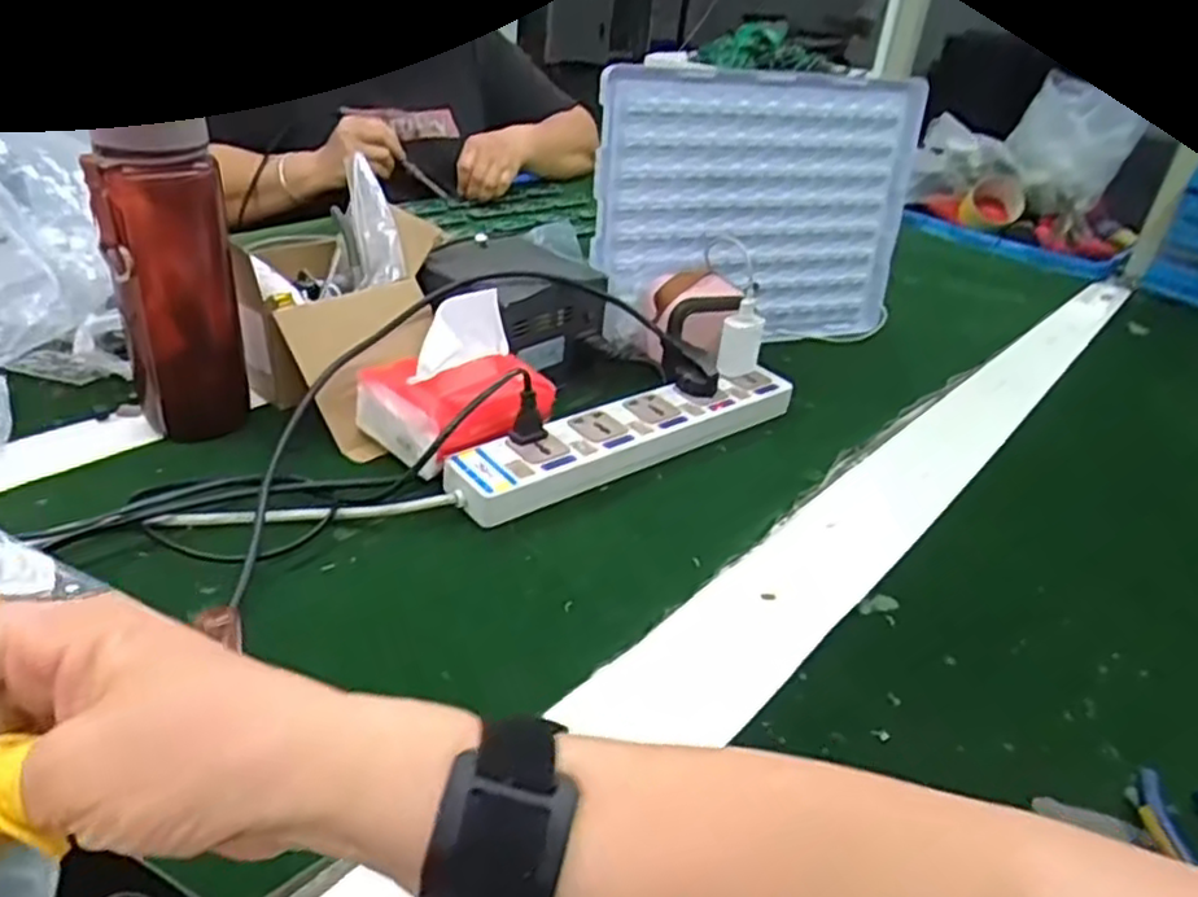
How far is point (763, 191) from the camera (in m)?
0.800
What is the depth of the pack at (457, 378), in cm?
62.2
